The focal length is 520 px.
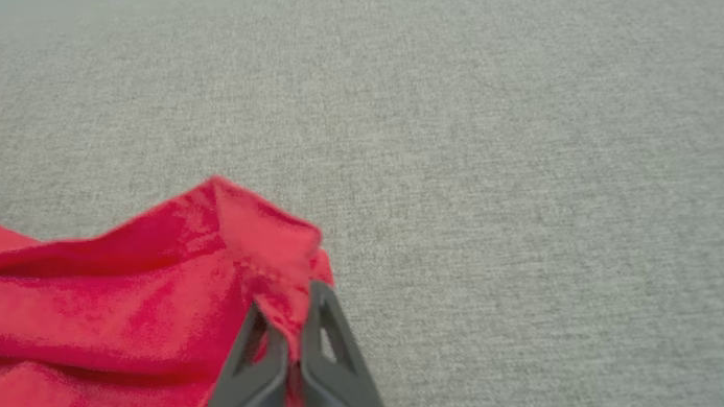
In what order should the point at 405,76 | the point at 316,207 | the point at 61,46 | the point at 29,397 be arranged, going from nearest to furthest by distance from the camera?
the point at 29,397, the point at 316,207, the point at 405,76, the point at 61,46

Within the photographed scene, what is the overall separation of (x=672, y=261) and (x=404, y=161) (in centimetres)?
8.5

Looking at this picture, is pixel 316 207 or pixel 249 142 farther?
pixel 249 142

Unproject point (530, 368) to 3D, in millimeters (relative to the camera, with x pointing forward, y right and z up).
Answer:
(137, 43, -43)

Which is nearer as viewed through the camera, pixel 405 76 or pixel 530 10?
pixel 405 76

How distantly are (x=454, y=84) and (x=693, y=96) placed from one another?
87mm

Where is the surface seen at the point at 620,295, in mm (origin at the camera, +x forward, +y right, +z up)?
(153, 70, -26)

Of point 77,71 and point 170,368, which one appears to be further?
point 77,71

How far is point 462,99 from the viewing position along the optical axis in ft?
0.71

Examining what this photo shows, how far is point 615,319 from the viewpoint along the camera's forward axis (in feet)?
0.48

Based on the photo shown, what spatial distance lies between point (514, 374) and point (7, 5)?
74.8 cm

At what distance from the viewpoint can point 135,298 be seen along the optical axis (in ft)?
0.42

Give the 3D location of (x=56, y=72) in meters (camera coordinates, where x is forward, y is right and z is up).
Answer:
(0.249, -0.156, 0.068)

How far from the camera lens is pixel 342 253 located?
0.16 m

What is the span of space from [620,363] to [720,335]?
2.9 cm

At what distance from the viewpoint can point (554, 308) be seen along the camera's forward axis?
0.15m

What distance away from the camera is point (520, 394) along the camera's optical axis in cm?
13.2

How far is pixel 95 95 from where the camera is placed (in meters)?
0.23

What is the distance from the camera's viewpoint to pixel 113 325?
122 millimetres

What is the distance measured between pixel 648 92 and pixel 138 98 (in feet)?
0.69

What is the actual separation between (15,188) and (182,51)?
0.366ft

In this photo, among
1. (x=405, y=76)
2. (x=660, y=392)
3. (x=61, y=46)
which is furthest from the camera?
(x=61, y=46)

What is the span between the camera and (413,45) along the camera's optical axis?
0.25m
